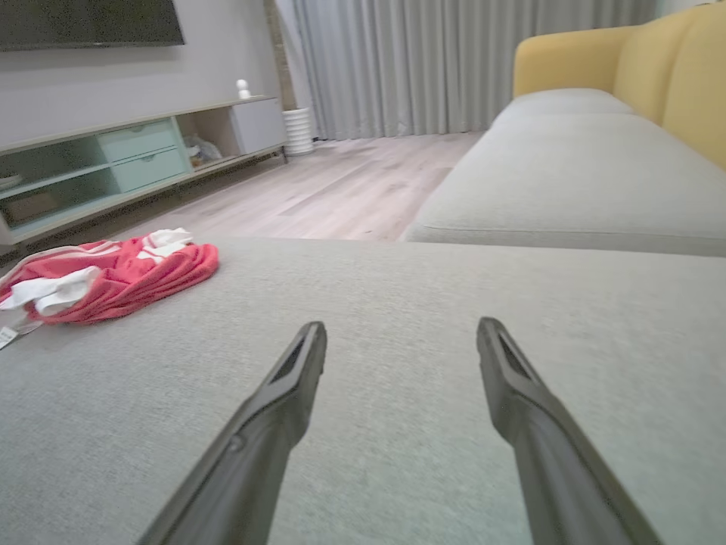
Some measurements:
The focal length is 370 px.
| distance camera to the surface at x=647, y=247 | 467 mm |
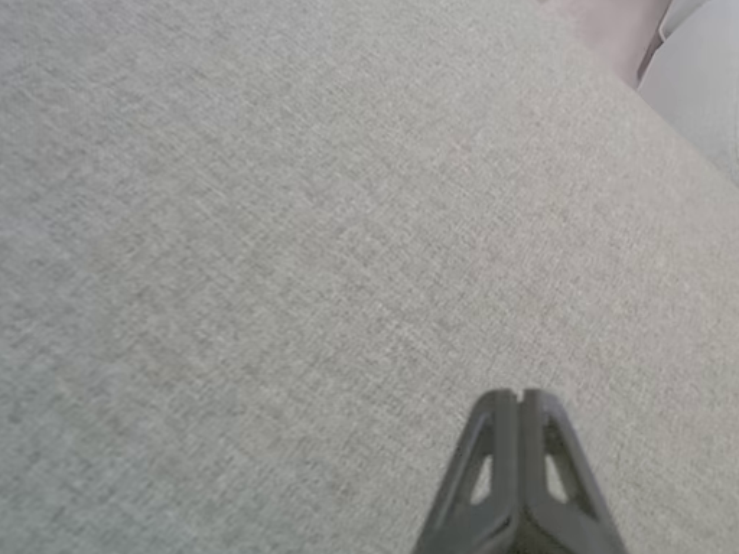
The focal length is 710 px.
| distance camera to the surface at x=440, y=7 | 309 mm |
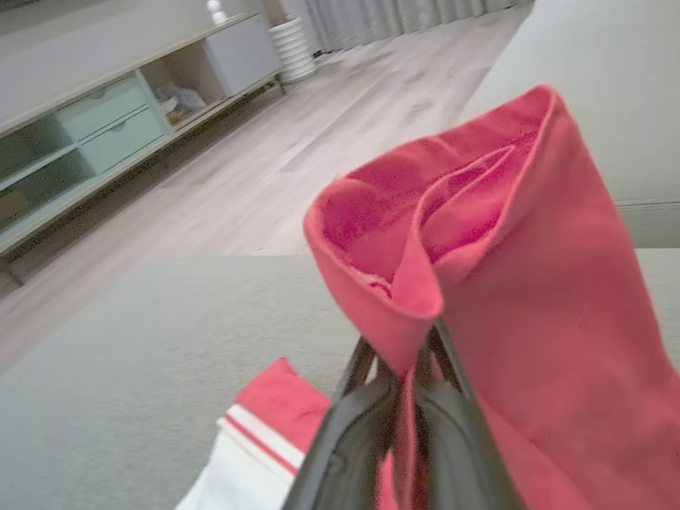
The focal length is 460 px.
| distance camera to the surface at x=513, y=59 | 884 mm |
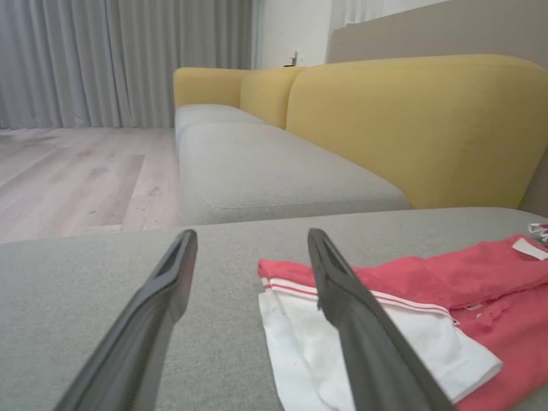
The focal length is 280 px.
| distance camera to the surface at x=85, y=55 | 2835 mm |
